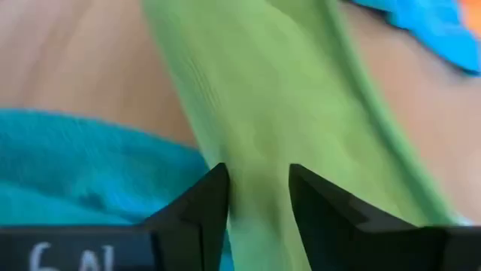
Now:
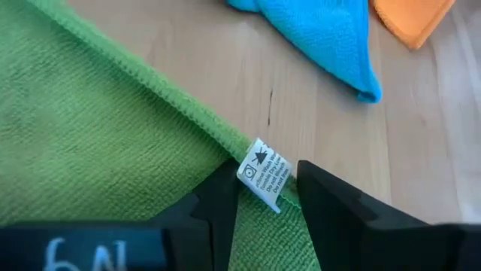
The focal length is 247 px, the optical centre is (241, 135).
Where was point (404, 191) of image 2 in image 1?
out of view
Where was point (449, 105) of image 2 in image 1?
out of view
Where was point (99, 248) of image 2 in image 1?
on the gripper
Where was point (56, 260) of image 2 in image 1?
on the gripper
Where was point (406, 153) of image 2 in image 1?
out of view
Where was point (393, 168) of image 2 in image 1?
out of view
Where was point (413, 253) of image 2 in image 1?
on the gripper
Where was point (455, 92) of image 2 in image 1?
out of view
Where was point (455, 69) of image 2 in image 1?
out of view
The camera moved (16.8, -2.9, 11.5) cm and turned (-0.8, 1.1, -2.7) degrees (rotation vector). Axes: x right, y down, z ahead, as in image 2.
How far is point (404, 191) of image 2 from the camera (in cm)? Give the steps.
In image 1: out of view, so can't triangulate
Depth ≈ 13.1 cm
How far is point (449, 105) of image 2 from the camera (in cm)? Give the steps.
In image 1: out of view, so can't triangulate
Depth ≈ 16.7 cm
